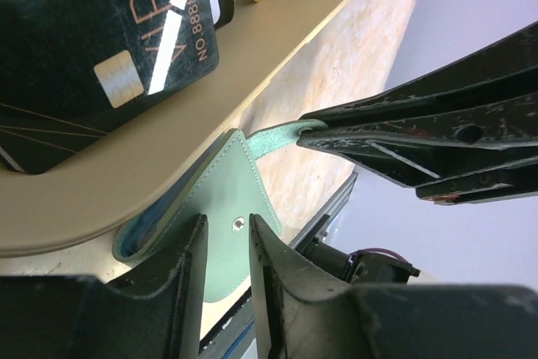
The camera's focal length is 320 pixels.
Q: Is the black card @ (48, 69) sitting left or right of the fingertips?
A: left
